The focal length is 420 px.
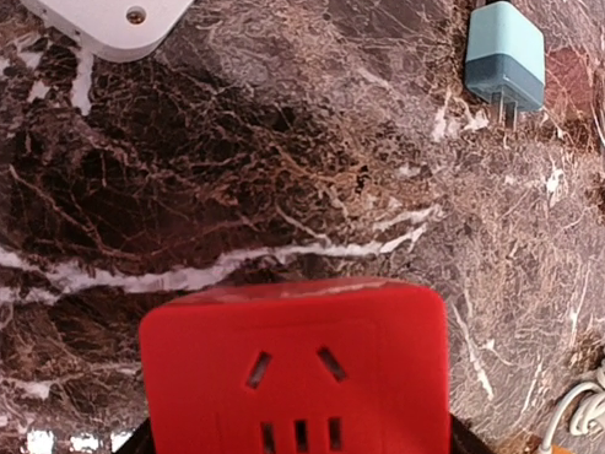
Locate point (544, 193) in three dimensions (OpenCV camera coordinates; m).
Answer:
(0.151, -0.020, 0.233)

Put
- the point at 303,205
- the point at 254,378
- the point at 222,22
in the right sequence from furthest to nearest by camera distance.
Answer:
the point at 303,205 → the point at 222,22 → the point at 254,378

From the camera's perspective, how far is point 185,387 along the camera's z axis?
2.73 inches

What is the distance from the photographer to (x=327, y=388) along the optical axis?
0.231ft

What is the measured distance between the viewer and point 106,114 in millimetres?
115

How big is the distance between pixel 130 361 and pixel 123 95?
0.280 feet

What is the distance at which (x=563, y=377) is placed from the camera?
0.931ft

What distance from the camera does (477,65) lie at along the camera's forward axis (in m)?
0.176

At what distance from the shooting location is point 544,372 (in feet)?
0.862

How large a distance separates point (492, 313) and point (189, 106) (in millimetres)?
189

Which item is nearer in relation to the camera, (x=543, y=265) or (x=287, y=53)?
(x=287, y=53)

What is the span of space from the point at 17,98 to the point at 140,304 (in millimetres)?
75

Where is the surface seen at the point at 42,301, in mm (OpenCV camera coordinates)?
(-80, 23, 111)

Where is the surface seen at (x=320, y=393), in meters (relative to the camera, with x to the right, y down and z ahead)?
(0.003, 0.029, 0.070)

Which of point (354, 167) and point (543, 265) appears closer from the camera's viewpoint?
point (354, 167)

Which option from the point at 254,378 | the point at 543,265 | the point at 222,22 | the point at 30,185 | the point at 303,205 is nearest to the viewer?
the point at 254,378

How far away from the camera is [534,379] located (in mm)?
256

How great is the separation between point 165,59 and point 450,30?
13.7cm

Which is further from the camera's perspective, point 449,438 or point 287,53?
point 287,53

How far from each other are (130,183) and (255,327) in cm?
7.4

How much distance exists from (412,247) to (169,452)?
0.137 meters

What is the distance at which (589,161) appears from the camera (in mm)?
268

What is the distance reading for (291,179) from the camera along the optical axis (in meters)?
0.148
